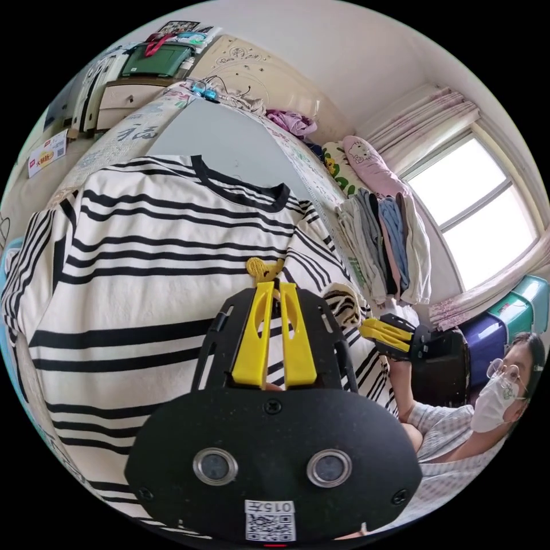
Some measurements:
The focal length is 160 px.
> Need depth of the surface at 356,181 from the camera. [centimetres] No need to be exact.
~111 centimetres.
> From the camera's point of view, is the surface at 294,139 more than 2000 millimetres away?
No.
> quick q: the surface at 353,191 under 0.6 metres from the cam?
No.
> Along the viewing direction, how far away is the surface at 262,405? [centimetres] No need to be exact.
~5 centimetres.
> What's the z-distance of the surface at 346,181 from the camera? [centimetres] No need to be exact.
~115 centimetres.
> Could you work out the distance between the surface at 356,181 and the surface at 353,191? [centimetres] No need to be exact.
~12 centimetres.
